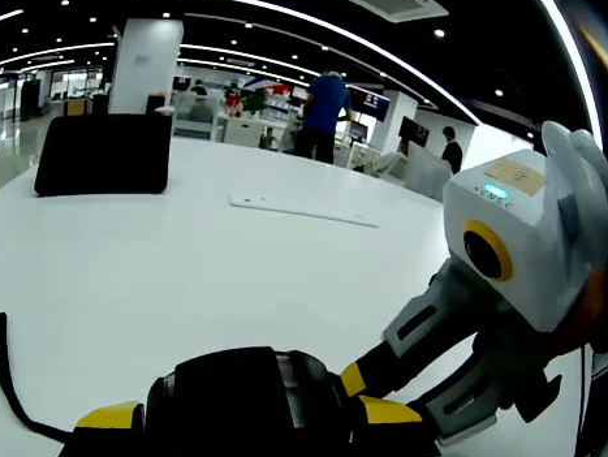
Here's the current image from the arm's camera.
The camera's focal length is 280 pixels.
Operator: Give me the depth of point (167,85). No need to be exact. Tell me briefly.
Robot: 419 centimetres from the camera.
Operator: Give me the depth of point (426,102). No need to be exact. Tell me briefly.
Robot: 569 centimetres from the camera.
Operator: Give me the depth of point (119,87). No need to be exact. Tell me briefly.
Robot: 379 centimetres from the camera.
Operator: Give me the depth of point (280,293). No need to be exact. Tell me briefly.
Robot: 26 centimetres from the camera.
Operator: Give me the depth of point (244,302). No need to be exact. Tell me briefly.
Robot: 23 centimetres from the camera.
